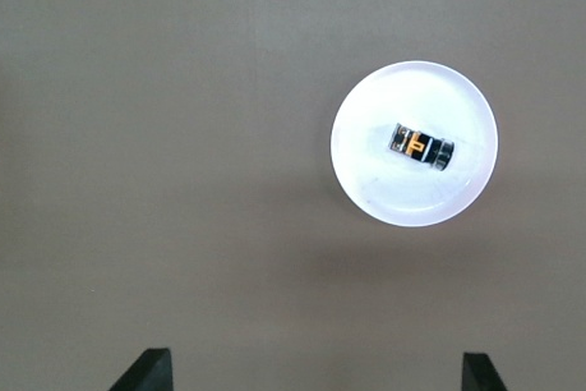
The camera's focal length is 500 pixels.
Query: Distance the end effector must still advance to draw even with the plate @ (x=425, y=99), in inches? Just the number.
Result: 16.1
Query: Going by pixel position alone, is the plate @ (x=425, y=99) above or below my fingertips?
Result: above
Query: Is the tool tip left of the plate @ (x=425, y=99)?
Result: yep
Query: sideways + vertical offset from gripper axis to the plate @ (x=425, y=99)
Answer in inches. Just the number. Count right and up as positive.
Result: 3.8, 4.3
